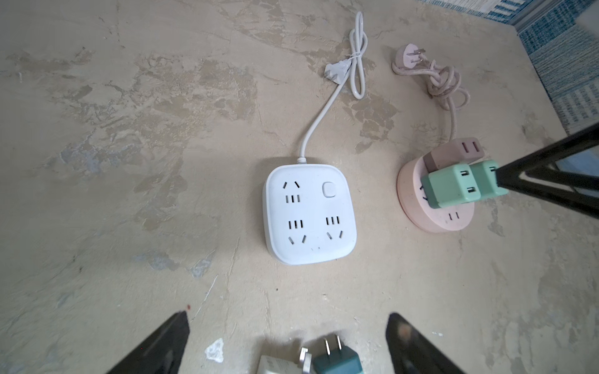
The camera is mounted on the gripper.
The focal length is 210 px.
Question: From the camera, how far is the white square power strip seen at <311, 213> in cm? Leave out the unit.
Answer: 22.0

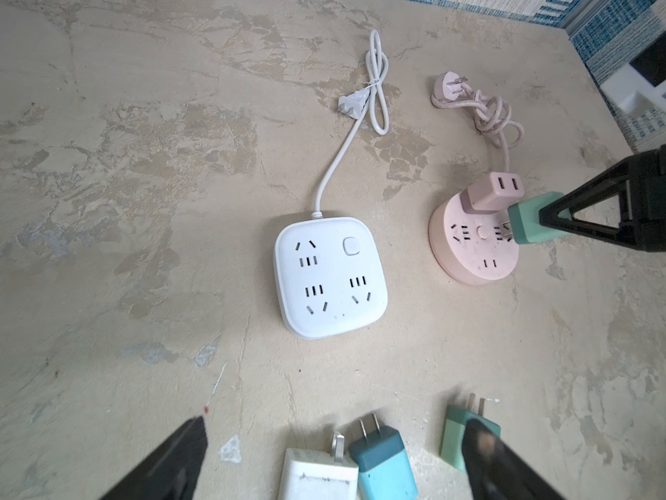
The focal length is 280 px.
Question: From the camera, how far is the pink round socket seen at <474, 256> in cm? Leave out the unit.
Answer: 30.2

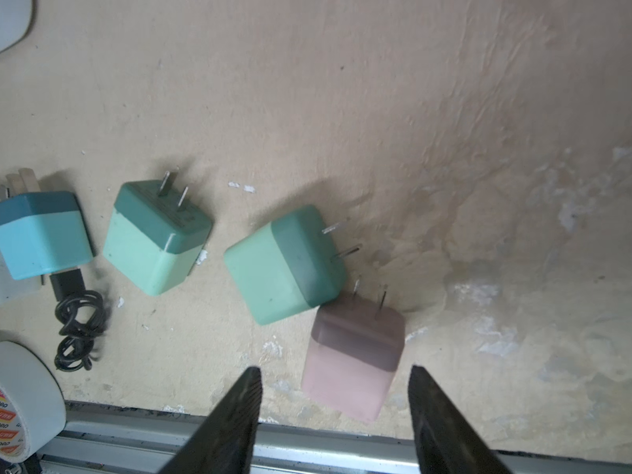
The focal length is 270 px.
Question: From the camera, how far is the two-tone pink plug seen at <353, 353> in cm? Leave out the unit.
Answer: 11.2

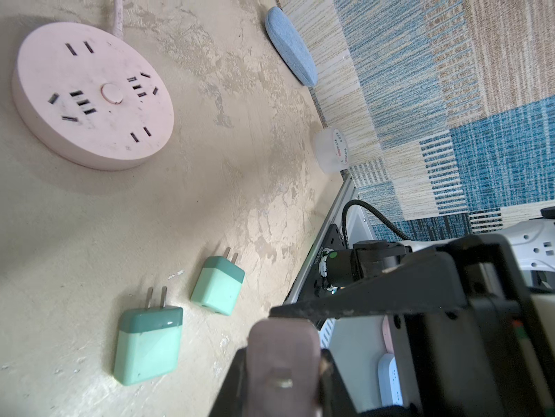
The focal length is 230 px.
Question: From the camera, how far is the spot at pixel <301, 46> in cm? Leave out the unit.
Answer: 46.4

